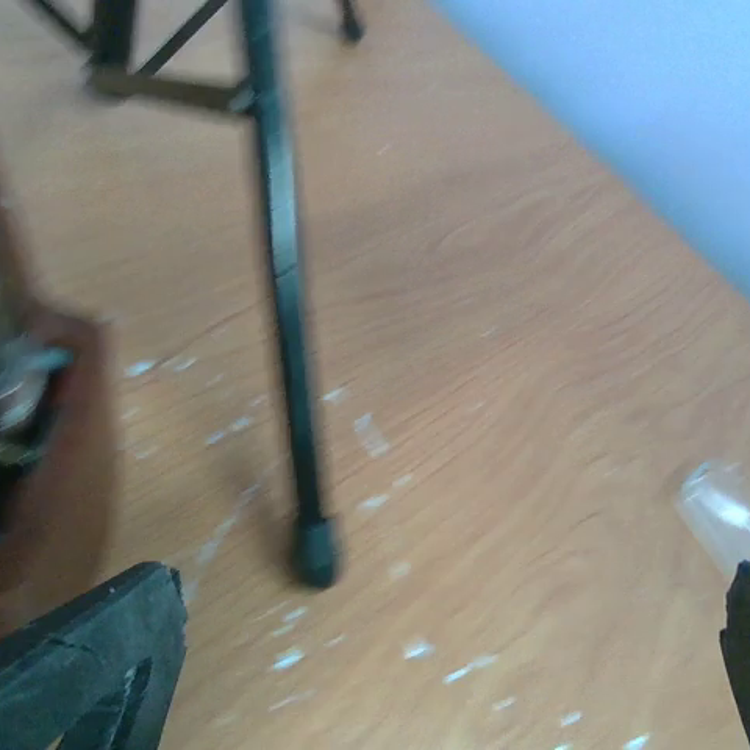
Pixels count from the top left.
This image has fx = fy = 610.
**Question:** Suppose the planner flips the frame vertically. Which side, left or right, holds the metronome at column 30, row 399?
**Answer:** left

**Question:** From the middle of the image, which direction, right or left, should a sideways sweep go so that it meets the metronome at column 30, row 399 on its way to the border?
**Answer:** left

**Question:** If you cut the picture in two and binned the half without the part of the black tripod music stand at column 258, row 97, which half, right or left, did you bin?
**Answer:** right

